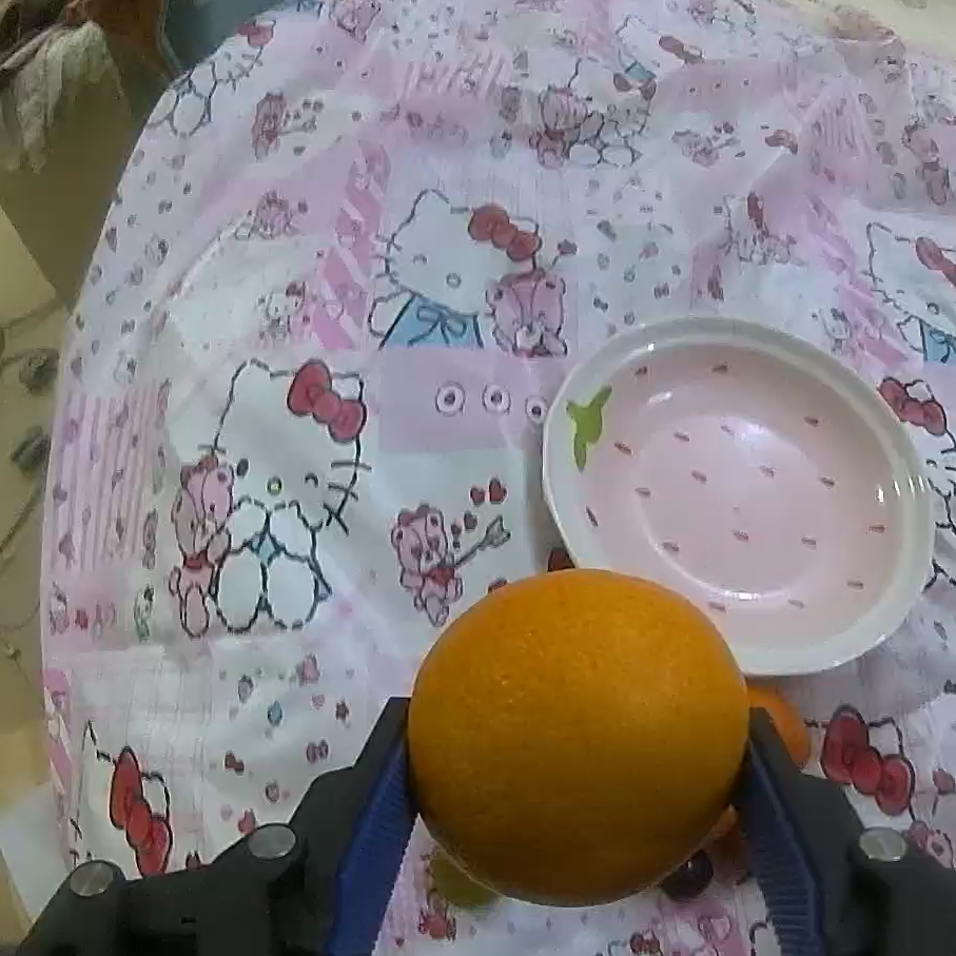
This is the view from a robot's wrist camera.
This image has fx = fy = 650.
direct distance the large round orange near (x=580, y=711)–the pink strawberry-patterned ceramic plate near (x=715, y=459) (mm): 258
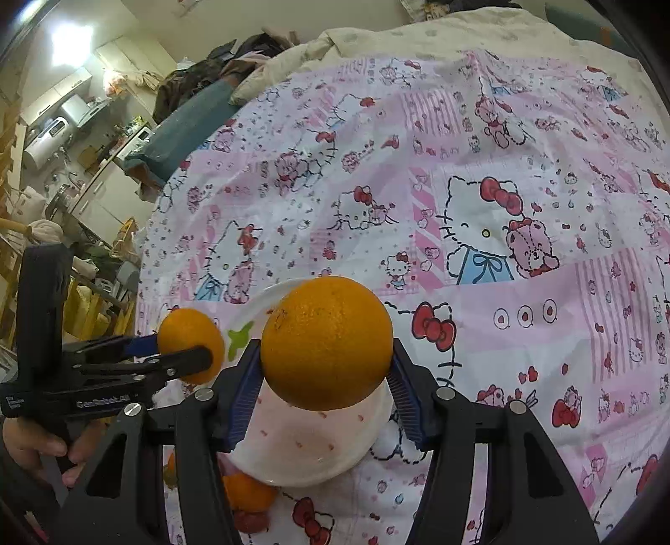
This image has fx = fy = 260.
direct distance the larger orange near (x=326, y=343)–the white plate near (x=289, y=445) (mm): 166
